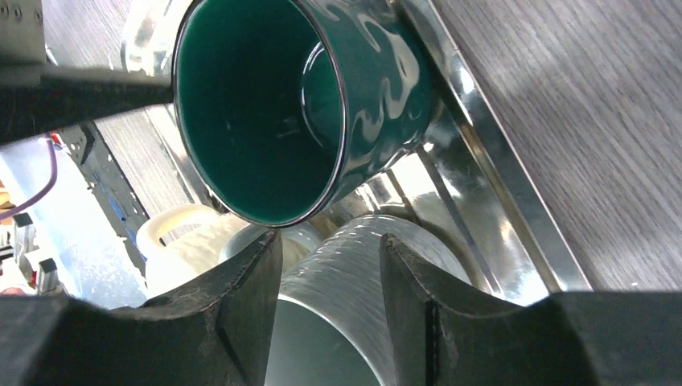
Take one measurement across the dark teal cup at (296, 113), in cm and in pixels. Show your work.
True span ≈ 11.1 cm
Edge pixels: (177, 113), (429, 113)
Span in the image = 429 − 177 = 252 px
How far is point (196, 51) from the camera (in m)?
0.138
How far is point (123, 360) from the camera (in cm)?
4.5
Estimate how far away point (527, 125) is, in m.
0.150
